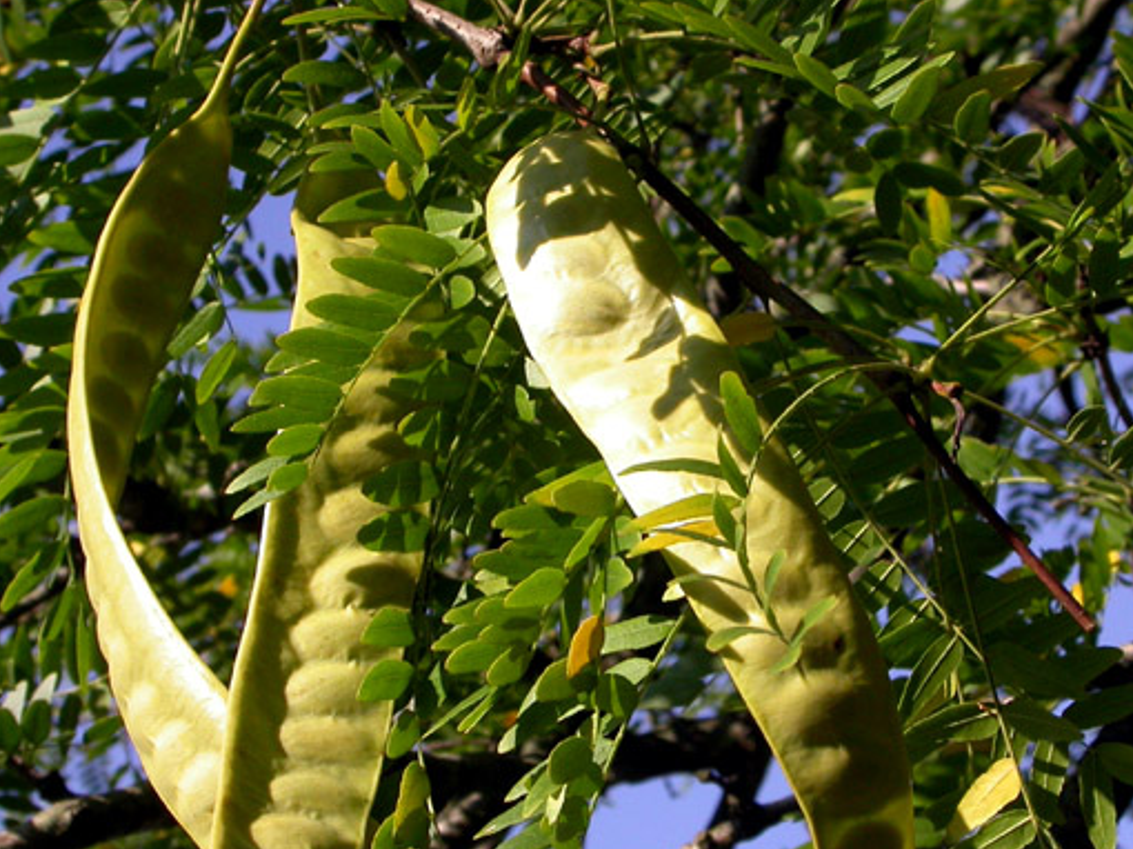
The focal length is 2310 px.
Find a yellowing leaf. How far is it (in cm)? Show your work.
Position in the image: (676, 536)
Opposite edges: (632, 547), (718, 525)
Size in pixels = √((718 - 632)² + (547 - 525)²) = 89 px
Physical size ≈ 1.8 cm
Distance = focal length · physical size / size in pixels = 2310 · 1.8 / 89 = 46.7 cm
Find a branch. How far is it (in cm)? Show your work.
Position in the image: (796, 310)
Opposite edges: (416, 10), (1089, 616)
Size in pixels = √((1089 - 416)² + (616 - 10)²) = 906 px
Physical size ≈ 20.6 cm
Distance = focal length · physical size / size in pixels = 2310 · 20.6 / 906 = 52.5 cm
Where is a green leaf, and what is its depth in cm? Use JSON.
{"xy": [1098, 805], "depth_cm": 55.0}
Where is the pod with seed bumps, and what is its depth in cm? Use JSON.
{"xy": [807, 703], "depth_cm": 44.0}
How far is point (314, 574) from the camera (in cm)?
49.1
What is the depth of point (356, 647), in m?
0.483
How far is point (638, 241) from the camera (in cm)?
48.9
